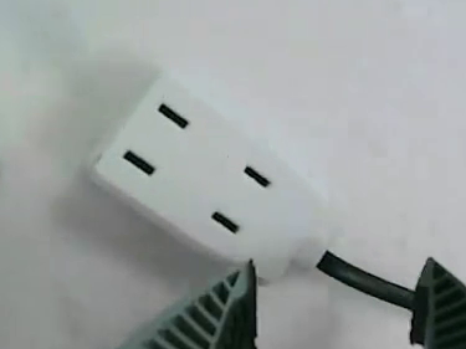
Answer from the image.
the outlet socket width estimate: 2.8 centimeters
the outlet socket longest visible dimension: 6.1 centimeters
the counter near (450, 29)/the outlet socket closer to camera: the outlet socket
